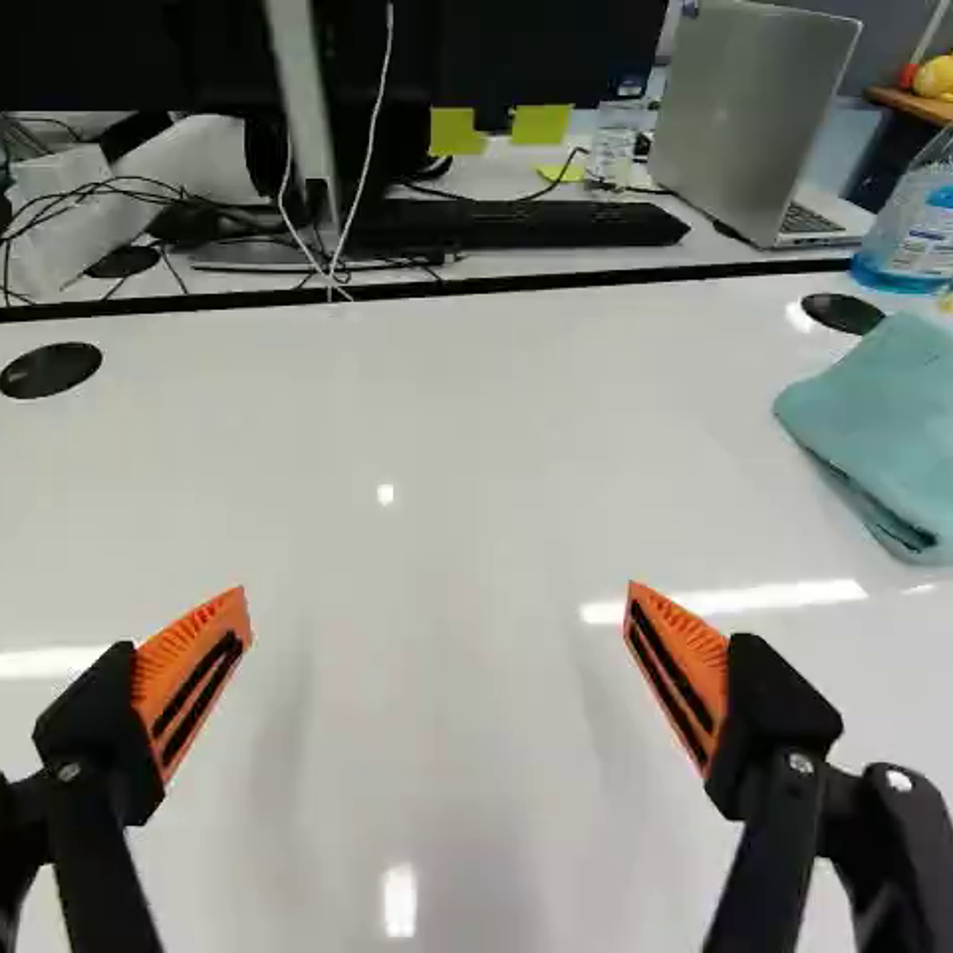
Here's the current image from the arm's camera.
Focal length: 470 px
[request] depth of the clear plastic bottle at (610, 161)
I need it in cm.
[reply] I'd say 67 centimeters.
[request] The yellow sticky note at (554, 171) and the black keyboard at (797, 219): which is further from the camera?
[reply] The yellow sticky note lies farther out.
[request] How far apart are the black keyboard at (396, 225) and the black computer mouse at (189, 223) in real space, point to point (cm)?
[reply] Just about 26 centimeters.
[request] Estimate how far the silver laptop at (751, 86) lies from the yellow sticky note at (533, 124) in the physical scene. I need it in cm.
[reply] It comes to 26 centimeters.
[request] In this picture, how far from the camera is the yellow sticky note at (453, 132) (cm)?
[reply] It's about 60 centimeters away.
